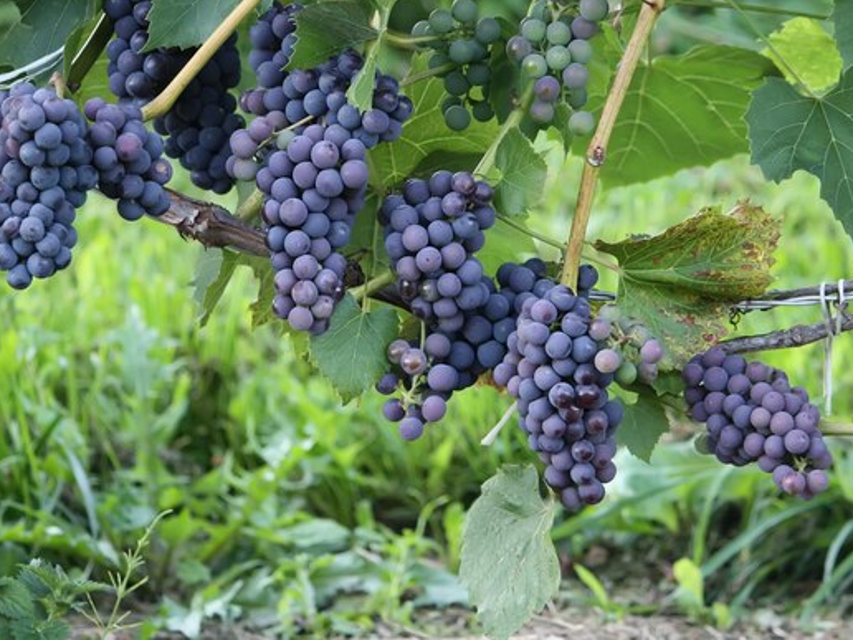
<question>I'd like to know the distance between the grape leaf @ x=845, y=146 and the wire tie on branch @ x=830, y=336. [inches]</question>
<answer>4.9</answer>
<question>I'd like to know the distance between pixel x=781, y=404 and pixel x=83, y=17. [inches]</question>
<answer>20.2</answer>
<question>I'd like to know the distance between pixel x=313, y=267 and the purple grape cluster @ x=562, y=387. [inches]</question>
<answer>6.6</answer>
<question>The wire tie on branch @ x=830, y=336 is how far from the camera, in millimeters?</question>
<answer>1400</answer>
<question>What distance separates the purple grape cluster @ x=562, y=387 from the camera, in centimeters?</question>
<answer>126.9</answer>
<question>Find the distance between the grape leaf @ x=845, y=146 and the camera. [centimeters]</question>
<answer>139.1</answer>
